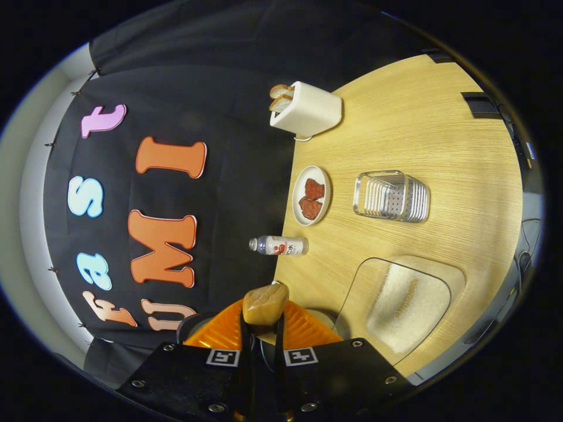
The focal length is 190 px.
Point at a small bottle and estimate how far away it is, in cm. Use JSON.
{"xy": [270, 245], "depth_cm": 54.9}
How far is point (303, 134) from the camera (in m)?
0.583
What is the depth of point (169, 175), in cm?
66.6
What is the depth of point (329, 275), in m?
0.472
